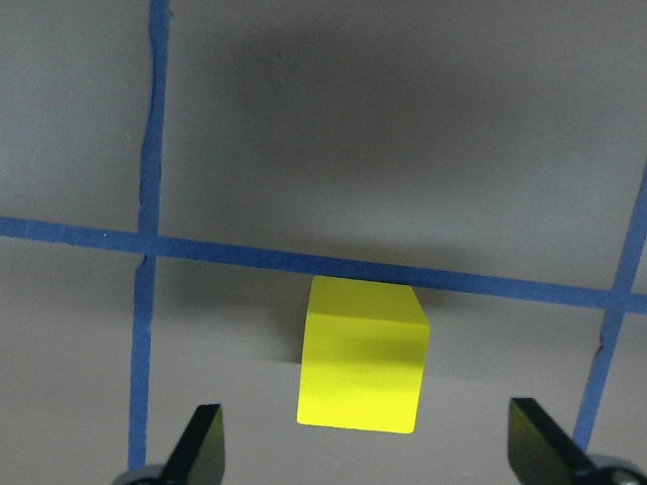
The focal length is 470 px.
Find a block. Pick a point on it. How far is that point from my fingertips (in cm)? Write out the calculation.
Where the fingertips would meet: pixel (362, 412), depth ≈ 16.0 cm
Block: pixel (367, 327), depth ≈ 18.5 cm
Forward = object depth − fingertip depth = 18.5 − 16.0 = 2.5 cm
Right of the fingertips ≈ 0.4 cm
Down from the fingertips ≈ -2.4 cm
Straight-line distance = √(forward² + right² + down²) = √(2.5² + 0.4² + (-2.4)²) = 3.5 cm
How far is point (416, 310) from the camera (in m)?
0.200
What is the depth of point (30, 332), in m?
0.240
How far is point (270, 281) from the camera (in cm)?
23.3
